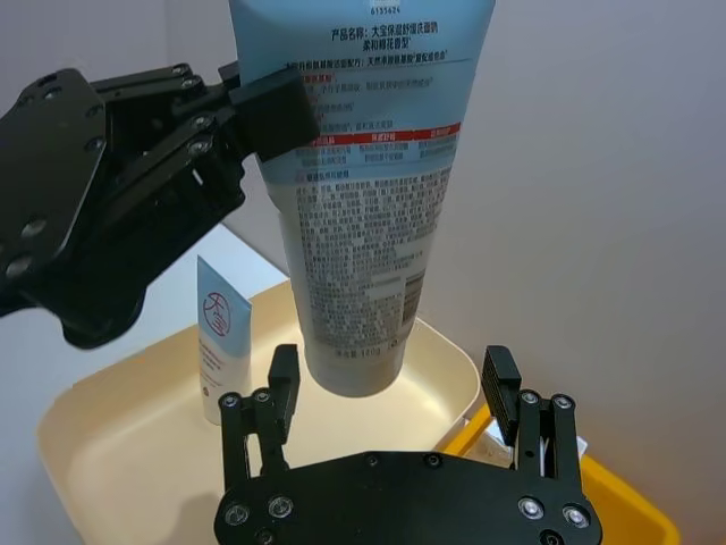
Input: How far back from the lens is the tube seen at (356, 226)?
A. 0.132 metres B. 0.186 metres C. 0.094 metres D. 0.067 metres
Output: A.
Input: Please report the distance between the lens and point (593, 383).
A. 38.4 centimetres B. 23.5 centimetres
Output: A.
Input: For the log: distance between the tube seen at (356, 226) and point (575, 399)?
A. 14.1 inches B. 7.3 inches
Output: A.
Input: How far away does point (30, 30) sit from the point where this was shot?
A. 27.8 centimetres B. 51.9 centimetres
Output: B.
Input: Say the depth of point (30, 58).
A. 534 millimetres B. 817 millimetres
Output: A.
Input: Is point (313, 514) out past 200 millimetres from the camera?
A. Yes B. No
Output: B.
